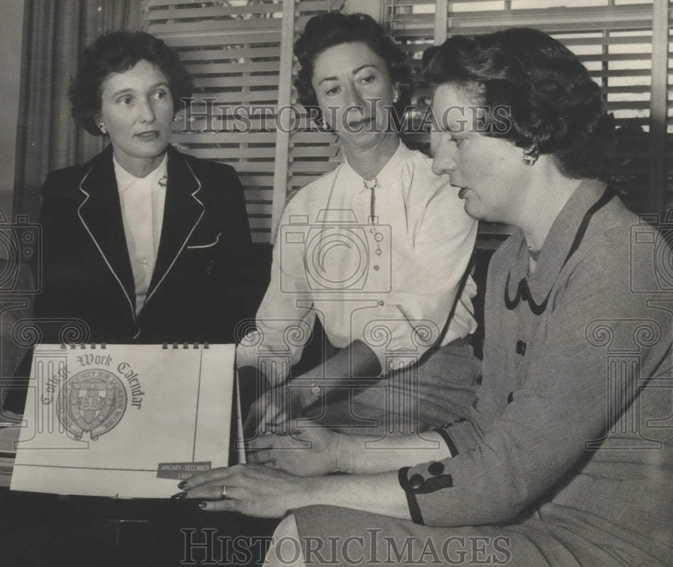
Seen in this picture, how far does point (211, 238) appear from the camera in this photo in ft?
4.33

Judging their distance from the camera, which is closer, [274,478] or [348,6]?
[274,478]

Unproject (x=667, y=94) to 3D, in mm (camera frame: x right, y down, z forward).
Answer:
(606, -347, 1237)

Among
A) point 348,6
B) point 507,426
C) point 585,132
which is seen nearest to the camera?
point 507,426

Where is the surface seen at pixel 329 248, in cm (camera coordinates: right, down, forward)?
(-1, -7, 129)

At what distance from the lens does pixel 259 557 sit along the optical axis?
1.11 meters

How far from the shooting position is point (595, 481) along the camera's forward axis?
3.20 ft

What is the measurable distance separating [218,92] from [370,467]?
2.53ft

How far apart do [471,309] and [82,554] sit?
806 millimetres

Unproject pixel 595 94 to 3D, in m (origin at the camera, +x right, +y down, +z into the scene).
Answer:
(0.42, -0.31, 1.10)

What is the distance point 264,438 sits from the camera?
3.88 feet

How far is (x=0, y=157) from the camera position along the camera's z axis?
1.35 m

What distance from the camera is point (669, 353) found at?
978 millimetres

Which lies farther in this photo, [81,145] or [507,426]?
[81,145]

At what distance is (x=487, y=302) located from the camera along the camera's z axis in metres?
1.22

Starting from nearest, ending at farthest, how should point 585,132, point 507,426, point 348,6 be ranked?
point 507,426
point 585,132
point 348,6

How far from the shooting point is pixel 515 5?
4.18ft

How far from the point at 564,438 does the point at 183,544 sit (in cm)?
65

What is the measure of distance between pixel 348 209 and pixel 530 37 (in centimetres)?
43

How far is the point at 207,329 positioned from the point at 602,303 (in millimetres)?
709

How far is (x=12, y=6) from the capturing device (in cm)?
137

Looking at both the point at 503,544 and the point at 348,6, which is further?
the point at 348,6

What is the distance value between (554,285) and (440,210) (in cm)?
33
